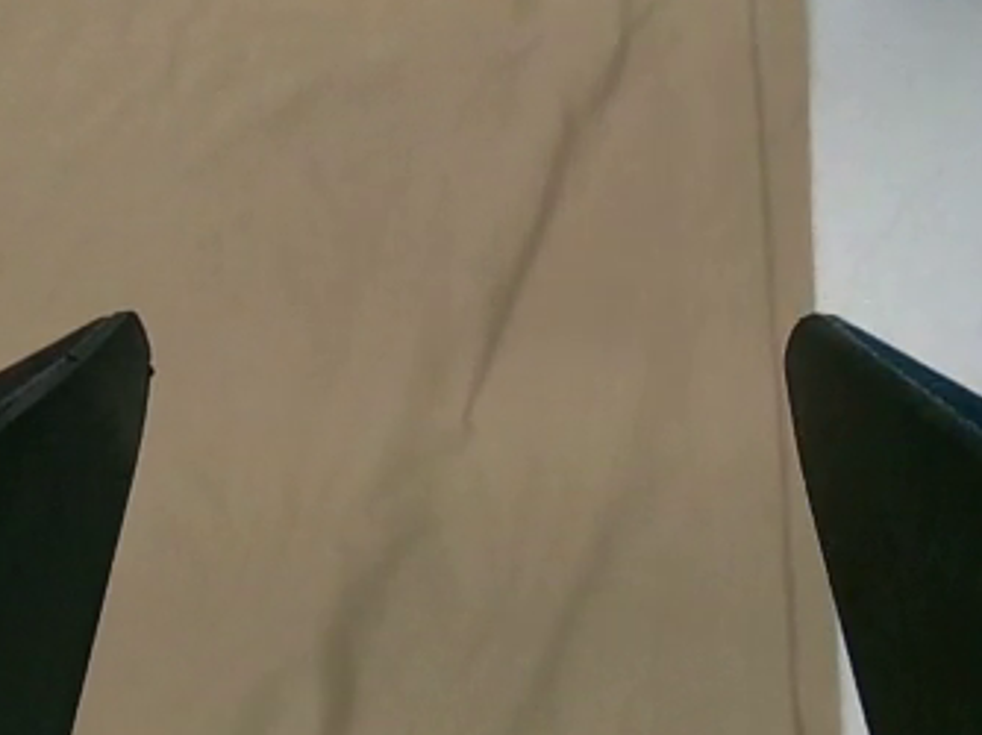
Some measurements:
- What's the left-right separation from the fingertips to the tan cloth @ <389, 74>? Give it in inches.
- Approximately 1.1 inches left.
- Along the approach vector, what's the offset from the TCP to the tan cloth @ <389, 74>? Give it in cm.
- Approx. 20.9 centimeters.
